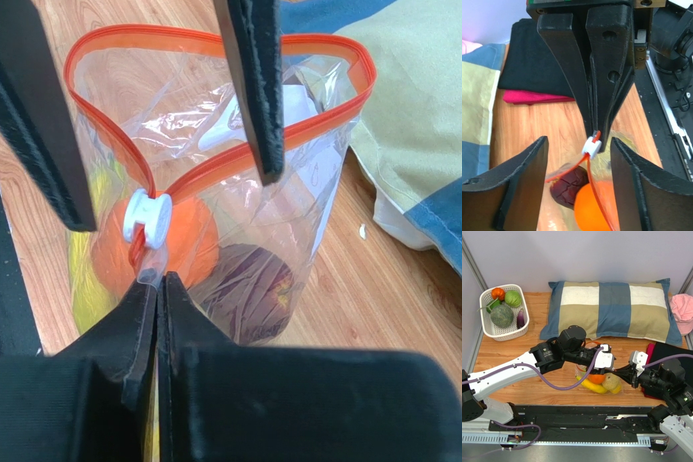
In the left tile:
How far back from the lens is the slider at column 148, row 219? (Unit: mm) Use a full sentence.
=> The estimated depth of the slider at column 148, row 219 from the camera is 112 millimeters.
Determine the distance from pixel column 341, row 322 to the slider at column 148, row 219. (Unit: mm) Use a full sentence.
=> From pixel column 341, row 322 to the slider at column 148, row 219 it is 332 millimeters.
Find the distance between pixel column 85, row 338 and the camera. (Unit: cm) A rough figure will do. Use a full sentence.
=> From where the picture was taken, pixel column 85, row 338 is about 9 centimeters away.
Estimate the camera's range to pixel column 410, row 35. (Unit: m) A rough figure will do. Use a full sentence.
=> Measured from the camera, pixel column 410, row 35 is 0.43 meters away.
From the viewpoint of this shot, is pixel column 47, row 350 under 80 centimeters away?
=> Yes.
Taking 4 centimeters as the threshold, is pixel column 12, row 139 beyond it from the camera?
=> Yes.
